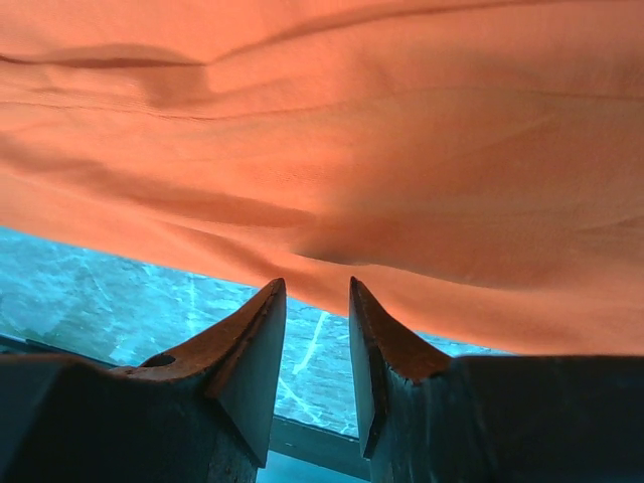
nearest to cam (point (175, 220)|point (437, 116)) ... Point (437, 116).
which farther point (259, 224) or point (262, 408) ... Point (259, 224).
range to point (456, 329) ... 166 mm.
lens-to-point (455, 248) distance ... 133 mm.
